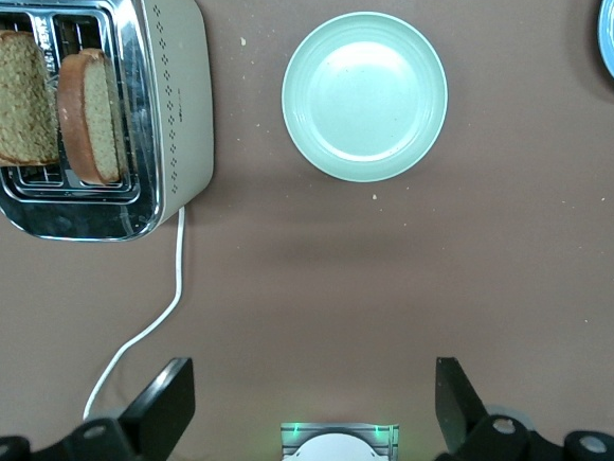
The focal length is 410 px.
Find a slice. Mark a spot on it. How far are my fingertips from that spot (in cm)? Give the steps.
Where the fingertips would meet: at (316, 366), depth ≈ 16.4 cm
Slice: at (26, 101), depth ≈ 33.6 cm
Forward = object depth − fingertip depth = 33.6 − 16.4 = 17.2 cm
Right of the fingertips ≈ -25.0 cm
Down from the fingertips ≈ -15.3 cm
Straight-line distance = √(forward² + right² + down²) = √(17.2² + (-25.0)² + (-15.3)²) = 34.0 cm
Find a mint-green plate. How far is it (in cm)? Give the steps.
Position in the image: (365, 84)
Opposite edges: (364, 13), (364, 181)
Span in the image = 181 − 13 = 168 px
Actual span ≈ 19.8 cm
Depth = focal length × actual span ÷ span in the image = 410 × 19.8 ÷ 168 = 48.3 cm
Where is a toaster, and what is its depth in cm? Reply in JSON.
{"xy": [78, 0], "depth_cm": 31.4}
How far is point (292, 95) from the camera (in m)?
0.50
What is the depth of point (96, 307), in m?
0.60
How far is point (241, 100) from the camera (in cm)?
51.3
